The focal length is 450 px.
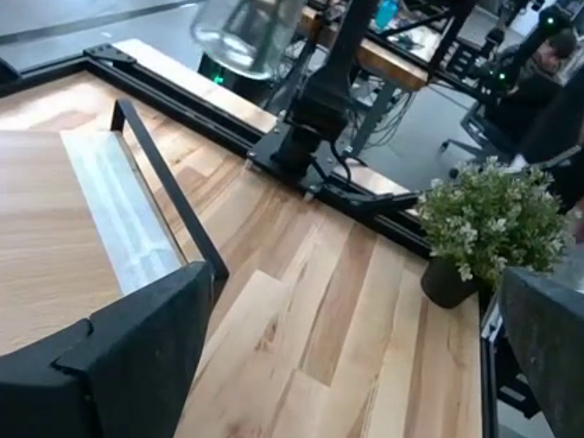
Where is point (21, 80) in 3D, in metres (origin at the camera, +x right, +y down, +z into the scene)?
(-0.363, -0.187, 0.625)

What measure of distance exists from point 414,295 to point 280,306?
8.62 inches

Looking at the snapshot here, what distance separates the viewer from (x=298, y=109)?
0.653m

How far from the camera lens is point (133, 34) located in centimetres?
279.6

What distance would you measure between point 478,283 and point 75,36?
2609mm

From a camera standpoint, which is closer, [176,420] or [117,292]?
[176,420]

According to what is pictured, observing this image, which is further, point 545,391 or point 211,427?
point 211,427

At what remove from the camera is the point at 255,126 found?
0.794 meters

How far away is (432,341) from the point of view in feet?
1.910

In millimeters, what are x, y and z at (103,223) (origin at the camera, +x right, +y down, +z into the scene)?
(-131, 3, 326)

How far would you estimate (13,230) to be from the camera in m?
0.295

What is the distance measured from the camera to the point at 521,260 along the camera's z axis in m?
0.521

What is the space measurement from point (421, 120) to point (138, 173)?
3.488 m

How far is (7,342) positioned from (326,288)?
389mm

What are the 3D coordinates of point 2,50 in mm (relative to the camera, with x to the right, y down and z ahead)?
(-1340, -780, 2152)

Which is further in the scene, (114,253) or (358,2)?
(358,2)

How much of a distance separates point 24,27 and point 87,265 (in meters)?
2.630

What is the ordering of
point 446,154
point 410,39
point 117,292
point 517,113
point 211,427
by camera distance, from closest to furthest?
point 117,292
point 211,427
point 410,39
point 517,113
point 446,154

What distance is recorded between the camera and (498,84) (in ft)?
5.505

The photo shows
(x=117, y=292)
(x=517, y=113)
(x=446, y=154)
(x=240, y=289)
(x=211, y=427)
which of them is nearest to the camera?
(x=117, y=292)

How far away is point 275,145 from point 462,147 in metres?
3.041

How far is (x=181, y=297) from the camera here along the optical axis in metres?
0.090

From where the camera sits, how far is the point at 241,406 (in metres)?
0.423
